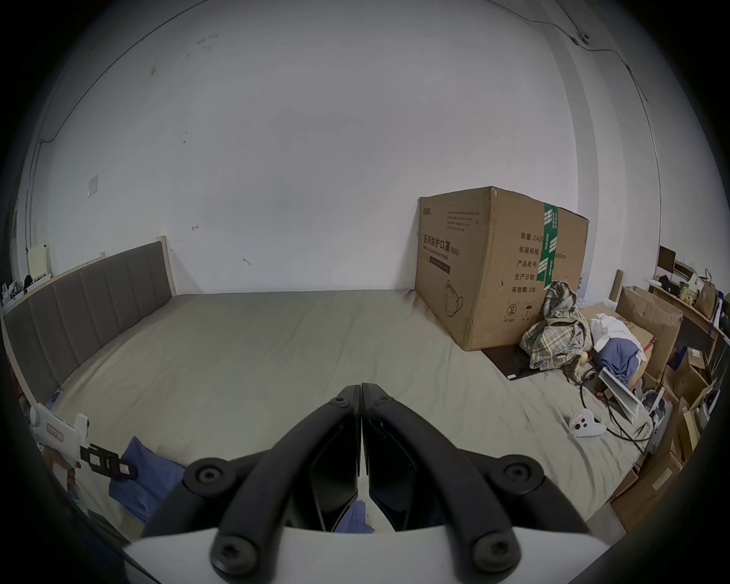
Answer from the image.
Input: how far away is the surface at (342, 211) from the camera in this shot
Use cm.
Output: 101.6
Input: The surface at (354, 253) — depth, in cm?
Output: 109.4
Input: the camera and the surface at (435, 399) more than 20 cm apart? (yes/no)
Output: yes
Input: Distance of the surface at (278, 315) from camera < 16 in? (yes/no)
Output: no
